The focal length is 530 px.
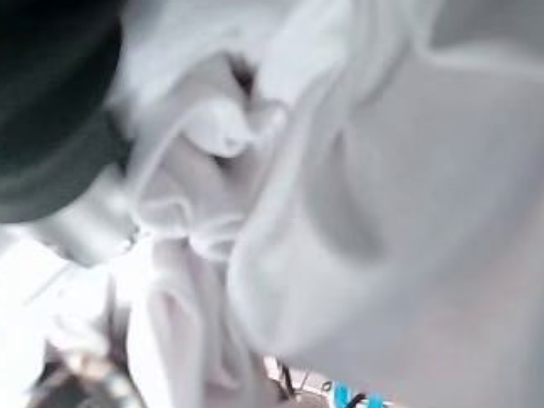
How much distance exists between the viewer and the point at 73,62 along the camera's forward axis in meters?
0.084

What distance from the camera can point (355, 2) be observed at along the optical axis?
92 millimetres

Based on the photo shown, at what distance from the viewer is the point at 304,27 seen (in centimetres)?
9.5

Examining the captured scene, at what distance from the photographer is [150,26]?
0.299 ft

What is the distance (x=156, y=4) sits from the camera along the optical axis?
3.54 inches

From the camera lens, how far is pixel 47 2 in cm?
7.5

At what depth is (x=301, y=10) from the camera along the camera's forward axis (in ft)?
0.307

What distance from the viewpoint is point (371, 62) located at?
0.102 m

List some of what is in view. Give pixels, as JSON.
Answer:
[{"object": "white garment", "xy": [440, 150]}]
